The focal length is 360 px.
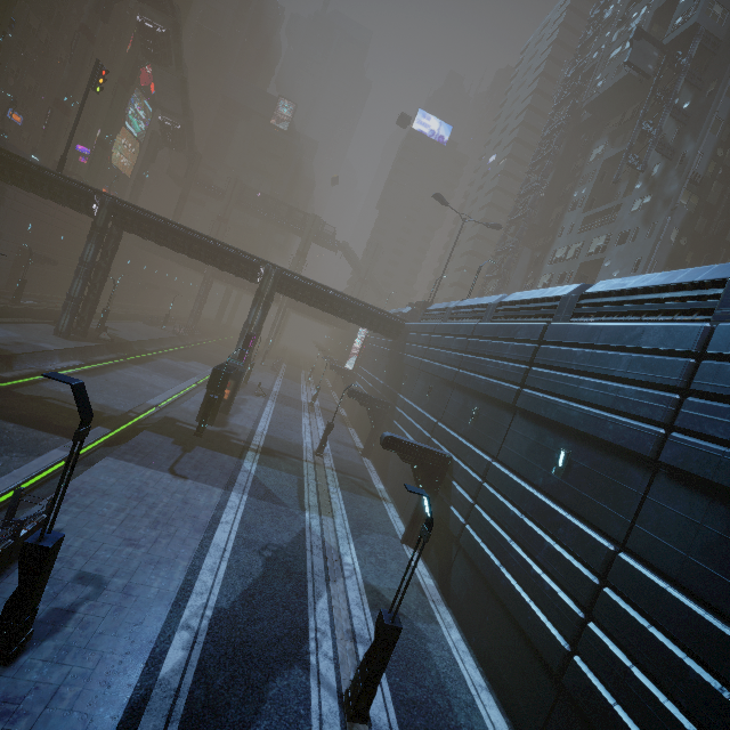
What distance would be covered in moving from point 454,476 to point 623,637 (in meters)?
9.01

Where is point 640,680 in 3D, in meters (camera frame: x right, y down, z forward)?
(5.75, 6.58, 7.61)

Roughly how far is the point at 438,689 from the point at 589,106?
53.1 meters

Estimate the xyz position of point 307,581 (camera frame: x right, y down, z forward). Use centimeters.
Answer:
(-201, 753, 1272)

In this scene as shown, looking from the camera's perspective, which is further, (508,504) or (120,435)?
(120,435)

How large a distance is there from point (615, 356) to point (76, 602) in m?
15.9

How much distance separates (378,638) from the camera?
8969 millimetres

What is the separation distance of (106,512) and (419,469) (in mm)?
12529

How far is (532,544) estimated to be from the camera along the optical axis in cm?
1145

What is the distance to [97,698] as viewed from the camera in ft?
23.4

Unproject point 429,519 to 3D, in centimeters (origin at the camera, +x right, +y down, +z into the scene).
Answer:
(152, 364, 859)

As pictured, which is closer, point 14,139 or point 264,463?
point 264,463

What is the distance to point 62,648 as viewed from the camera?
775 cm

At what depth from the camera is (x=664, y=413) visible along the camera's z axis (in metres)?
9.11

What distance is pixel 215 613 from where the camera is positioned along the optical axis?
32.9 ft

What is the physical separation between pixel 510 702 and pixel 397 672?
3.34 metres

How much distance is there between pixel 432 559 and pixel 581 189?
1674 inches

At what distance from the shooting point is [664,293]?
10.9m

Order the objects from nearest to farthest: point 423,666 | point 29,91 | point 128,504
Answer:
point 423,666 → point 128,504 → point 29,91

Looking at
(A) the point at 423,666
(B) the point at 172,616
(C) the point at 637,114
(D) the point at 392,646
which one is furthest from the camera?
(C) the point at 637,114

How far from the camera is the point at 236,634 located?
380 inches

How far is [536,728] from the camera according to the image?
9484mm

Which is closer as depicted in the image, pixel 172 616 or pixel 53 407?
pixel 172 616
